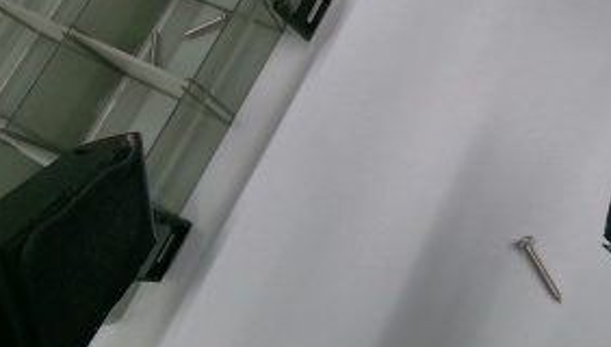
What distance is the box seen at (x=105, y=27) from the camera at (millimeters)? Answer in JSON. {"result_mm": 206}
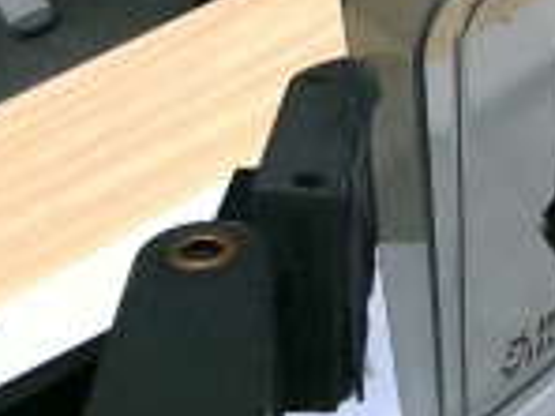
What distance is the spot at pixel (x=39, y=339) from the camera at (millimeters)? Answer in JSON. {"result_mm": 246}
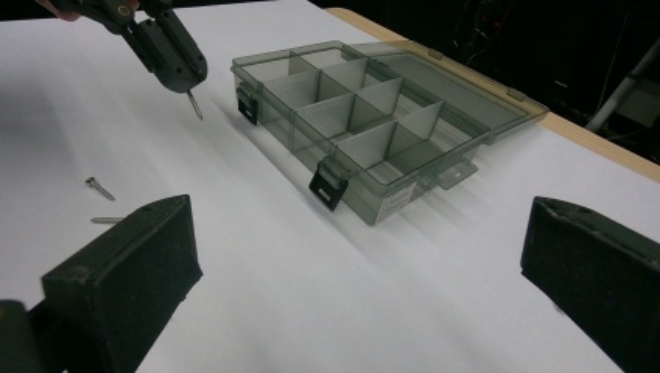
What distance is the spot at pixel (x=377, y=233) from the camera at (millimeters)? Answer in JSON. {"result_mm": 232}
